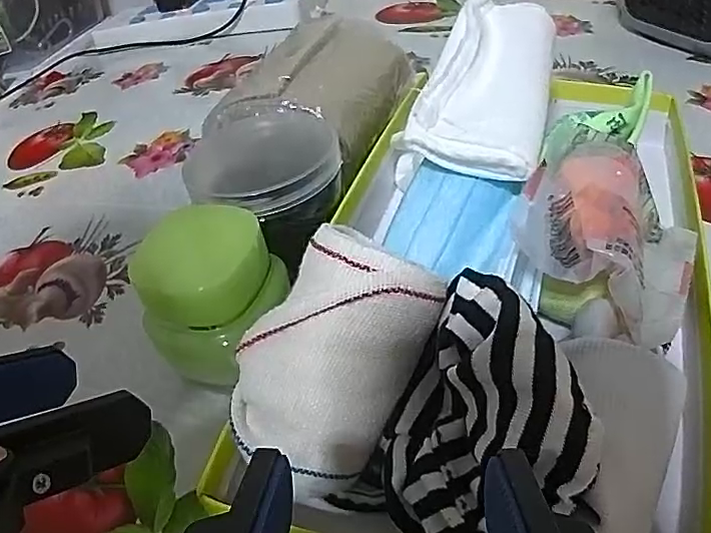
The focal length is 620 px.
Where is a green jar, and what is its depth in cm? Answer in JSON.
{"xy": [205, 279], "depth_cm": 20.3}
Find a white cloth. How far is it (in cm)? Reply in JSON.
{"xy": [327, 365], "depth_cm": 16.8}
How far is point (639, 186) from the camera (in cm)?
19.7
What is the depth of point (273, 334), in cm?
17.4
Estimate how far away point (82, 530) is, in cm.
20.5
